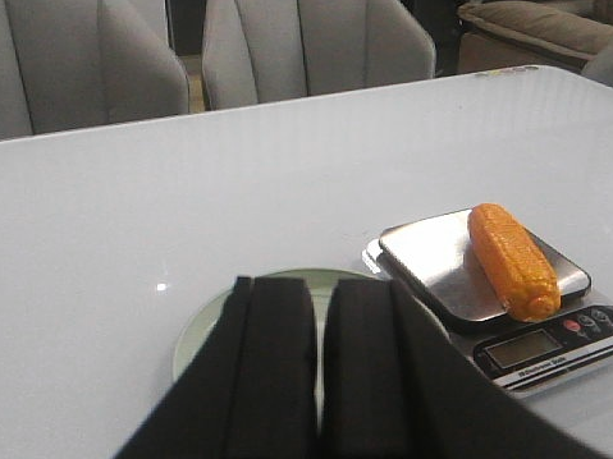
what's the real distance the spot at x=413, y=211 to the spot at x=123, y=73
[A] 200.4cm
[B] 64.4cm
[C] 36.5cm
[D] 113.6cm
B
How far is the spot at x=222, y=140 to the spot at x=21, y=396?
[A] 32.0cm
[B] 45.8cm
B
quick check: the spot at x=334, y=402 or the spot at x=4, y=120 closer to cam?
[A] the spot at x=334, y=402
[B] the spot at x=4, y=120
A
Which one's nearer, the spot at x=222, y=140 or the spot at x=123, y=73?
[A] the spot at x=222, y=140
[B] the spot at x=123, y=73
A
